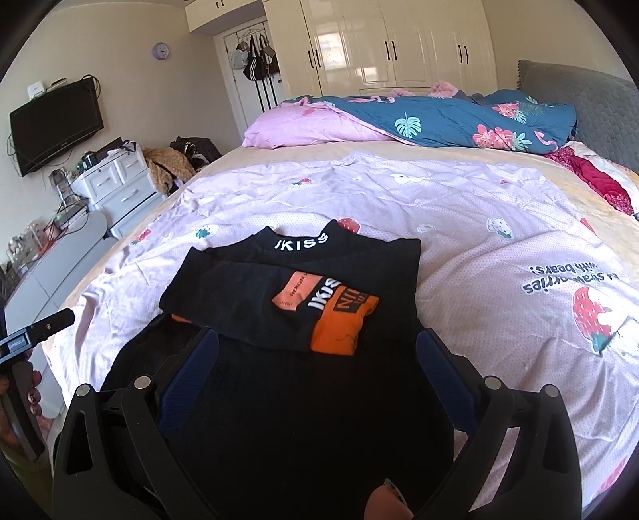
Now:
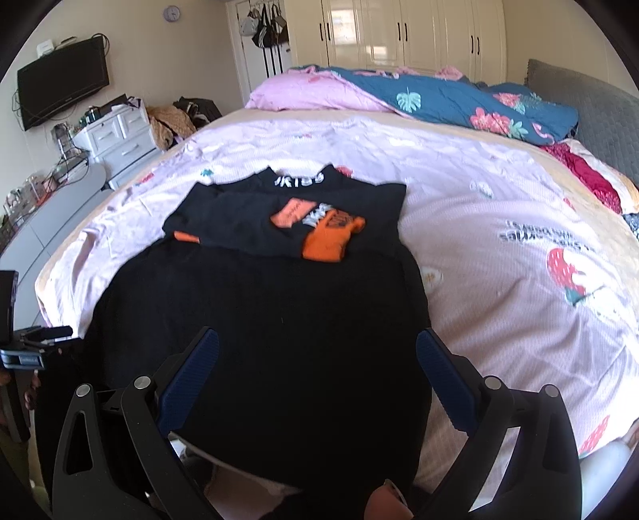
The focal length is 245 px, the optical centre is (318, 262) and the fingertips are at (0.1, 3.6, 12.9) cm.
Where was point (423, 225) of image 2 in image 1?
[442, 290]
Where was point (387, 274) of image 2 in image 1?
[407, 368]
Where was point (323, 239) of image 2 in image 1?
[332, 328]
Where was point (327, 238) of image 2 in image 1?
[337, 327]
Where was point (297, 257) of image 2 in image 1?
[305, 351]
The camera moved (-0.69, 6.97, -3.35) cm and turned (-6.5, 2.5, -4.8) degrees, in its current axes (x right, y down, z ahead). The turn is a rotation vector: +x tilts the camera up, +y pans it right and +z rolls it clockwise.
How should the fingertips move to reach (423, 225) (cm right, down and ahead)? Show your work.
Match in image 1: (442, 290)
Lens distortion: too large to triangulate
Estimated depth ≈ 32.5 cm
Right of the camera ≈ 15.0 cm
Down from the camera ≈ -5.2 cm
Offset = (right, down, depth) − fingertips = (15.0, -5.2, 32.5) − (0.1, 3.6, 12.9) = (14.9, -8.8, 19.6) cm
Between the fingers? no
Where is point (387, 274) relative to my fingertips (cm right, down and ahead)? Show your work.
Match in image 1: (407, 368)
Lens distortion: too large to triangulate
Estimated depth ≈ 25.2 cm
Right of the camera ≈ 7.4 cm
Down from the camera ≈ 1.2 cm
Offset = (right, down, depth) − fingertips = (7.4, 1.2, 25.2) − (0.1, 3.6, 12.9) = (7.3, -2.4, 12.3) cm
Between the fingers? no
